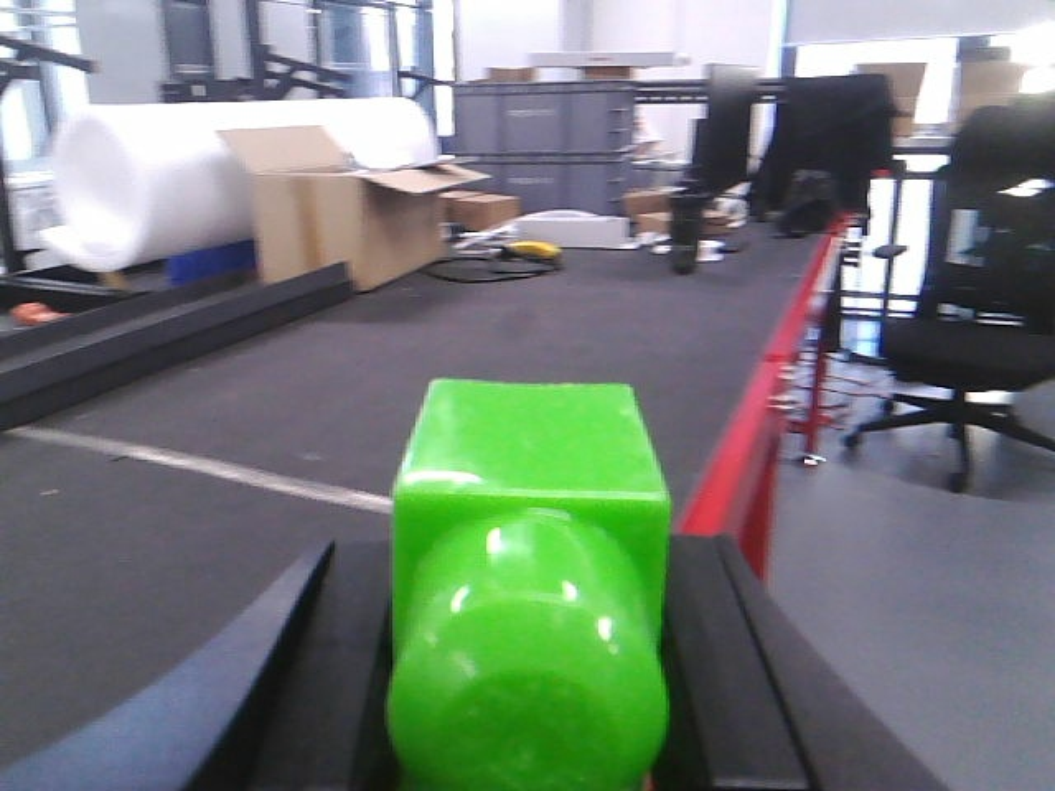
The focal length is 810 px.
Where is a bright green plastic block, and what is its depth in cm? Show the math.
Position in the image: (533, 518)
Opposite edges: (394, 584), (663, 589)
Size in the image = sqrt((663 - 394)**2 + (589 - 584)**2) = 269 px
Real size ~ 3.1 cm
Distance from the camera = focal length * real size / size in the image = 810 * 3.1 / 269 = 9.3 cm
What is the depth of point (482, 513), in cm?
9.2
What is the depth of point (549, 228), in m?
2.172
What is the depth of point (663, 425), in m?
1.037
